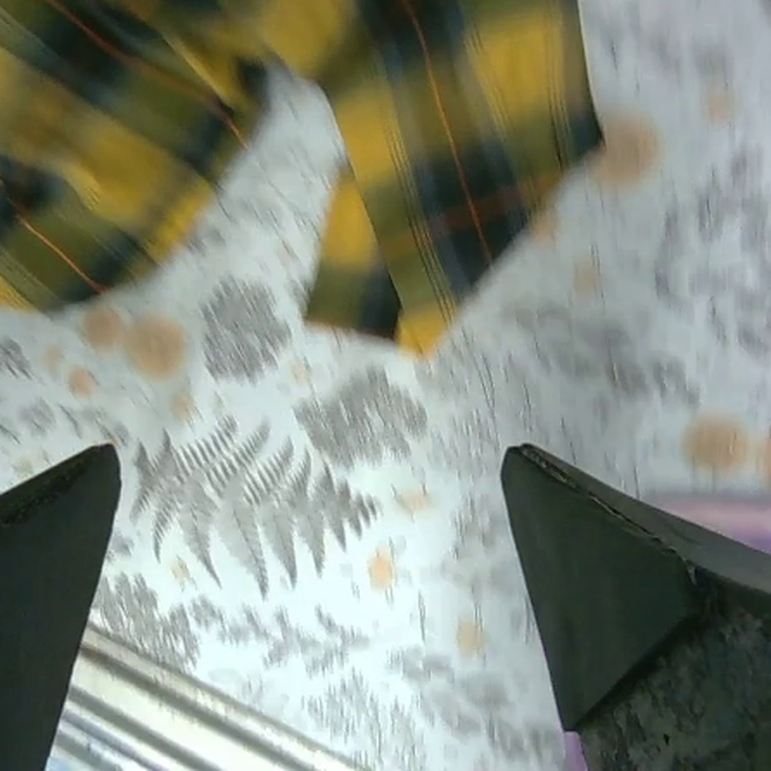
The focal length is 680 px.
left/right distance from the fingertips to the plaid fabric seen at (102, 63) 11.9 cm left
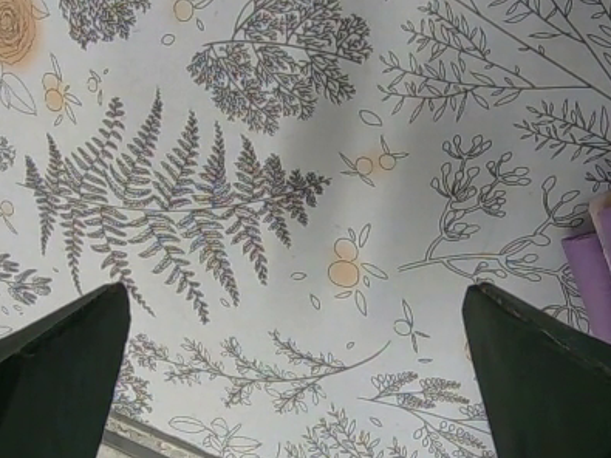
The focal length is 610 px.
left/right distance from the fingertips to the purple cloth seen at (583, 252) 9.0 cm right
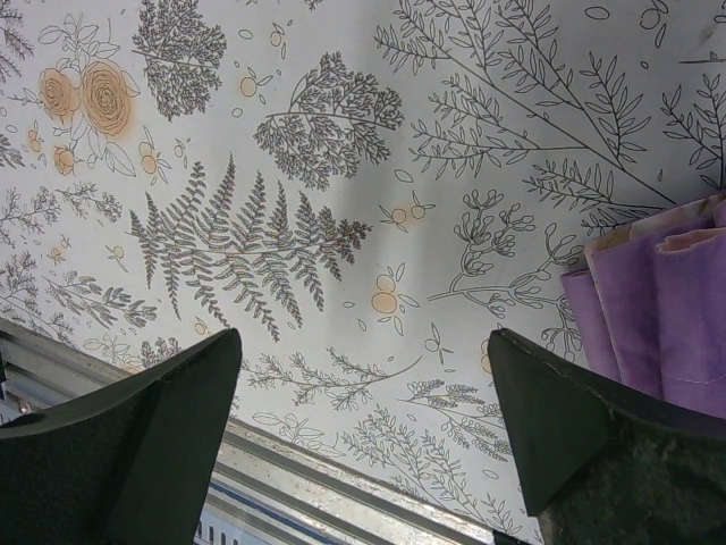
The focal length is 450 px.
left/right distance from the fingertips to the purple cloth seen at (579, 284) 8.2 cm right
